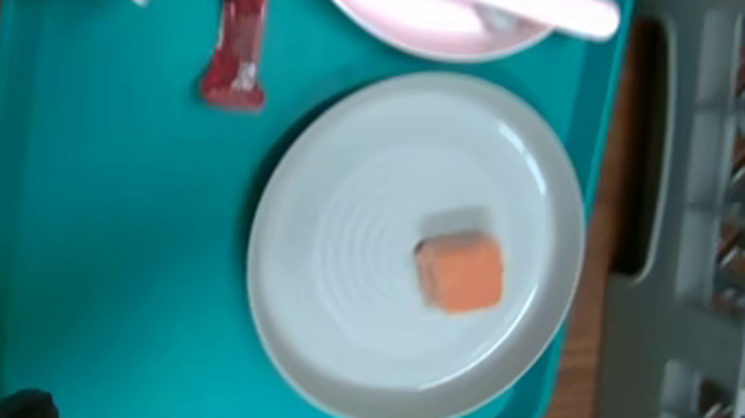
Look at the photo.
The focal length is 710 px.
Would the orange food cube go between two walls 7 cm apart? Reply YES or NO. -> YES
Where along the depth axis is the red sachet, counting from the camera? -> 31.8 cm
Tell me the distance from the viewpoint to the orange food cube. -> 36.4 cm
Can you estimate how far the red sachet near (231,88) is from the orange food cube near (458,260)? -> 14.1 cm
